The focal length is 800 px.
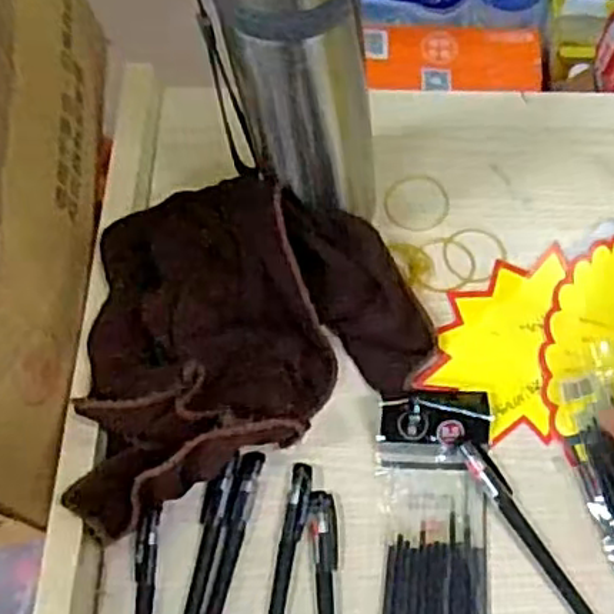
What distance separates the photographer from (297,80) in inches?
15.67

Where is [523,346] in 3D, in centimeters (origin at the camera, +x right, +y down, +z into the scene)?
(13.2, 2.4, 46.9)

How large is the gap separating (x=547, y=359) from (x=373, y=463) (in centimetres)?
12.1

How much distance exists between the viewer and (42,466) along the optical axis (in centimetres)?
44.4

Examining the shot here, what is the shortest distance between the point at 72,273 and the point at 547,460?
11.29 inches

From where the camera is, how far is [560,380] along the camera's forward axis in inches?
17.83

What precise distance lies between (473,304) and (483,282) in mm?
17

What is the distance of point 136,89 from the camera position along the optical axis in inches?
21.40

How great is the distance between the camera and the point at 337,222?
0.469 metres

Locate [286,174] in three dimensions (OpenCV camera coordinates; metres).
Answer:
(-0.009, -0.073, 0.459)

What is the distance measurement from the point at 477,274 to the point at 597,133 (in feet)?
0.479

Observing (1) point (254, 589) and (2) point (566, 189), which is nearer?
(1) point (254, 589)

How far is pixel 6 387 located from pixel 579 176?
36.4 cm

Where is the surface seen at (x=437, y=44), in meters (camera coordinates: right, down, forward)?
(0.161, -0.314, 0.971)

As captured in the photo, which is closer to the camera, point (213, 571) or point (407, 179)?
point (213, 571)

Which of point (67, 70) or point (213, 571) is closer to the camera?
point (213, 571)

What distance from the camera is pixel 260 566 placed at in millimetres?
433

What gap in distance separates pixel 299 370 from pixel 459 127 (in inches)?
8.32

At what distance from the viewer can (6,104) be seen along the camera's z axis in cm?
43.8

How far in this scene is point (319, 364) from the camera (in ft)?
1.509

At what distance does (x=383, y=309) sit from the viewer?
47.4 centimetres
